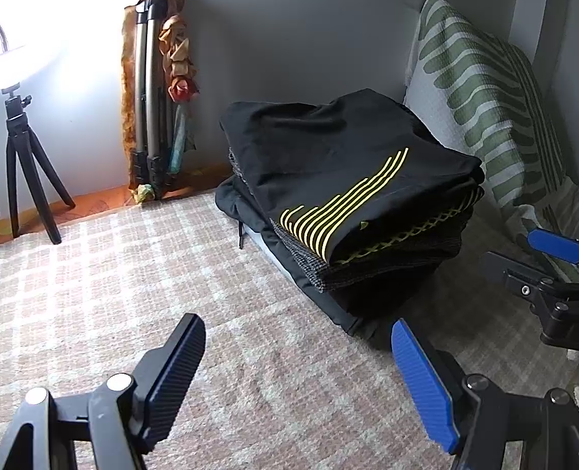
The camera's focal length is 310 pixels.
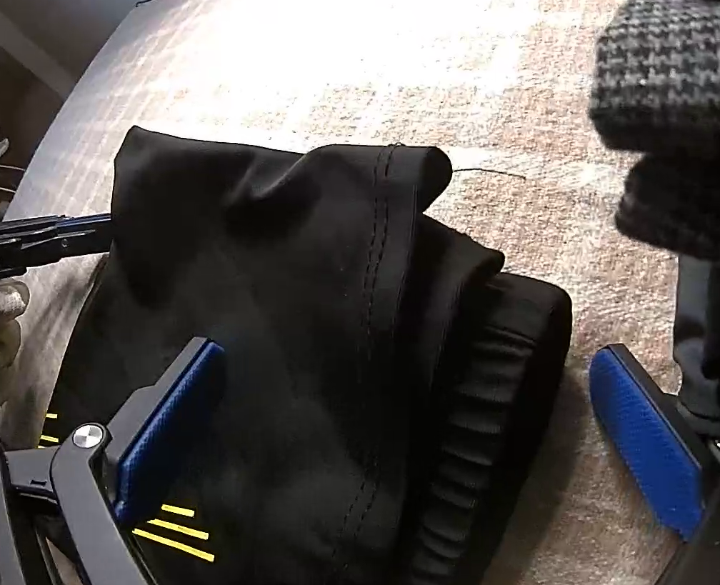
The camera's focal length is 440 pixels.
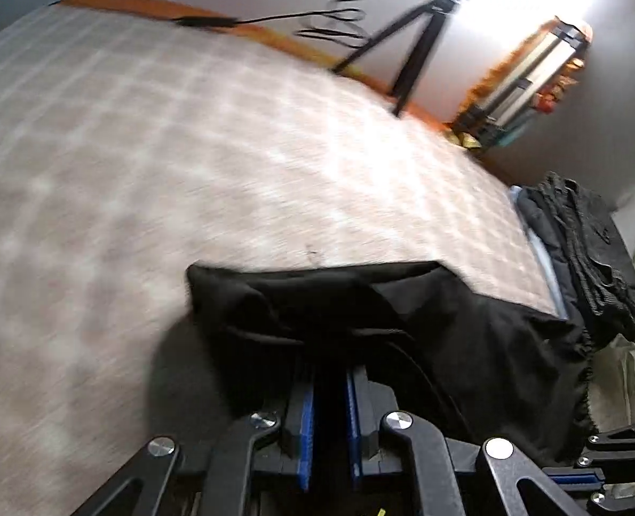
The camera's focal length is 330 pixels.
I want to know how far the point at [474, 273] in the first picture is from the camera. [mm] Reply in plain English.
Maybe 384 mm.
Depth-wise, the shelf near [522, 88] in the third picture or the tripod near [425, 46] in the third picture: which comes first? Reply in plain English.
The tripod, it seems.
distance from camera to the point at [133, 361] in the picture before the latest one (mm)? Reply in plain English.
Approximately 190 mm.
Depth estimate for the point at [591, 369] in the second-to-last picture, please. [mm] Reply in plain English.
Maybe 105 mm.
